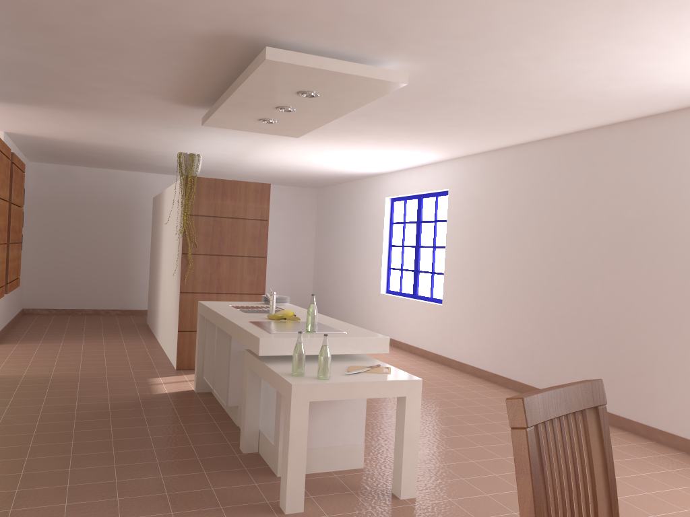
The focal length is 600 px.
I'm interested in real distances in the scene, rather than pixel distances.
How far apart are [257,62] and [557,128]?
301 cm

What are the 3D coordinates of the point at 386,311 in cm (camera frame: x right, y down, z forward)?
(61, 77, 873)

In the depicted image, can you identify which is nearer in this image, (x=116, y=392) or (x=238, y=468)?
(x=238, y=468)

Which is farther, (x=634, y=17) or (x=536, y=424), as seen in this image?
(x=634, y=17)

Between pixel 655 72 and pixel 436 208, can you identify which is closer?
pixel 655 72

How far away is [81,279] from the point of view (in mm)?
10086

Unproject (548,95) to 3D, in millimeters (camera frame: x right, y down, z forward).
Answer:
(1456, -1162, 4267)

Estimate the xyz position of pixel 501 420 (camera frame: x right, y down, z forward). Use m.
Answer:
(1.28, 1.32, 4.88)

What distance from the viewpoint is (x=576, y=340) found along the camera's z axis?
5.30m

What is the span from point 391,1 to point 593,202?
124 inches

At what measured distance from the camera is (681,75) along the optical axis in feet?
12.0

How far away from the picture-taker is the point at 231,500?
10.1ft

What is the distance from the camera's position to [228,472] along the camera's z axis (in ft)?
11.3

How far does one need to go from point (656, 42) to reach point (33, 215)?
9.46 m

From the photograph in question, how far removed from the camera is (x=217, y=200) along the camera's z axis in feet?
20.5

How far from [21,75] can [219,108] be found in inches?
58.0

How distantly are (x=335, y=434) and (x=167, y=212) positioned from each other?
480 cm

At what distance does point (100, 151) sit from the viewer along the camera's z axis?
819 cm

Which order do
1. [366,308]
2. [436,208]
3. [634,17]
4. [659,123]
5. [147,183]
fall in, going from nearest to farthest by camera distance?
[634,17], [659,123], [436,208], [366,308], [147,183]

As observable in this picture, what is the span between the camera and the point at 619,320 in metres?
4.88

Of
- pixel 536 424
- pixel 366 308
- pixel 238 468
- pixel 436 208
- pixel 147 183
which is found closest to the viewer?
pixel 536 424

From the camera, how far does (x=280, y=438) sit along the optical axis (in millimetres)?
3423

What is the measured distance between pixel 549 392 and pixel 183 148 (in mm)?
6979
